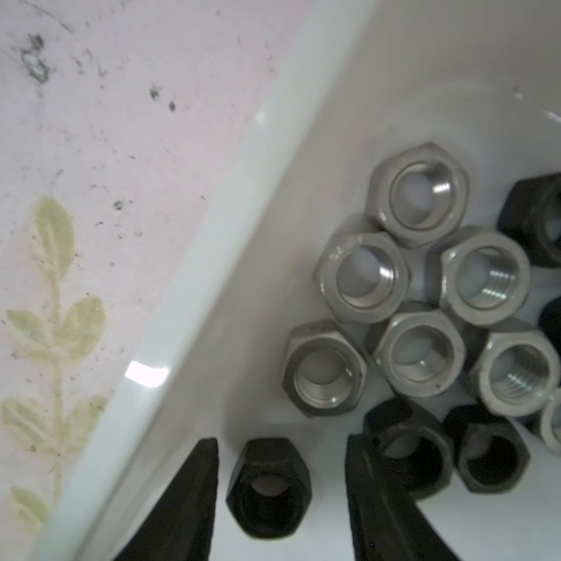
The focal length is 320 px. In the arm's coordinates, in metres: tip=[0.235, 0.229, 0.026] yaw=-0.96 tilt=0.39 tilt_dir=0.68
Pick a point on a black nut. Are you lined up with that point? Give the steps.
Black nut: at (269, 486)
Where the gripper would land: (280, 451)
Gap right in the picture ≈ -0.003 m
Gap up in the picture ≈ -0.015 m
Picture right, in the arm's axes = (cos(yaw), sin(yaw)) = (cos(-0.96), sin(-0.96)) = (0.574, -0.819)
Picture up, in the arm's axes = (-sin(yaw), cos(yaw)) = (0.819, 0.574)
Move = gap right × picture right + gap up × picture up = -0.003 × (0.574, -0.819) + (-0.015) × (0.819, 0.574) = (-0.014, -0.006) m
Target = tip + move = (0.235, 0.229) + (-0.014, -0.006) = (0.221, 0.223) m
Length of the move = √((-0.014)² + (-0.006)²) = 0.015 m
Lined up (within 0.02 m)? 0.015 < 0.02, so yes
